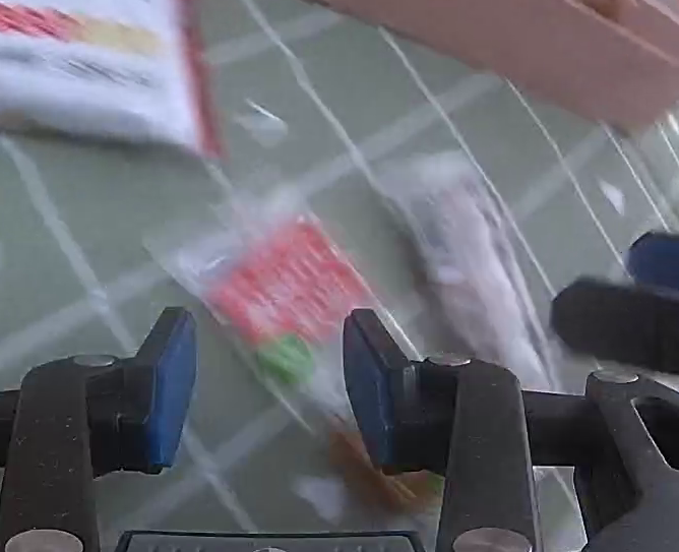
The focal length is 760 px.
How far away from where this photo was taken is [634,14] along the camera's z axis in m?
0.27

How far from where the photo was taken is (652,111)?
1.085 ft

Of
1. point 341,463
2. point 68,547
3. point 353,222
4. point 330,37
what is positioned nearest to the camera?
point 68,547

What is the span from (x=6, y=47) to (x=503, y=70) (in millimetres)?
203

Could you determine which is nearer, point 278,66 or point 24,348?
point 24,348

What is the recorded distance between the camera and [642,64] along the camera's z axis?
0.972ft

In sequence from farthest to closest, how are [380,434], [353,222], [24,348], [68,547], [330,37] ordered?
1. [330,37]
2. [353,222]
3. [24,348]
4. [380,434]
5. [68,547]

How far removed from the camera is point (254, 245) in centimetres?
20.8

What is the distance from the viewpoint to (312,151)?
0.23m

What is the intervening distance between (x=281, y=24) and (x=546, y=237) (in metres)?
0.13

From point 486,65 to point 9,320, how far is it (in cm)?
21.0

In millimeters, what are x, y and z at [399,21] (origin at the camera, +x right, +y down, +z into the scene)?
(23, -92, 267)

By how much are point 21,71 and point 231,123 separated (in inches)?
2.73

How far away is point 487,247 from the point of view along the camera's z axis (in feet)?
0.85

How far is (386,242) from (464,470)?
0.16 metres

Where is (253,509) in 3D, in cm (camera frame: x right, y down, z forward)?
(-2.0, 5.9, 18.3)

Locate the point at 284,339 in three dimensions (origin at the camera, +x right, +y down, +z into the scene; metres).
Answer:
(-0.015, 0.017, 0.204)

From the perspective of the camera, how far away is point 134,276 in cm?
18.5

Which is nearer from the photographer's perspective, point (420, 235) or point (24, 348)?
point (24, 348)

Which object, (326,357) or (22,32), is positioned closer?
(22,32)

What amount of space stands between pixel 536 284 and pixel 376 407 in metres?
0.17

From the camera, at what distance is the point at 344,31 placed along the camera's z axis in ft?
0.85

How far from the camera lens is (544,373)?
0.845 feet
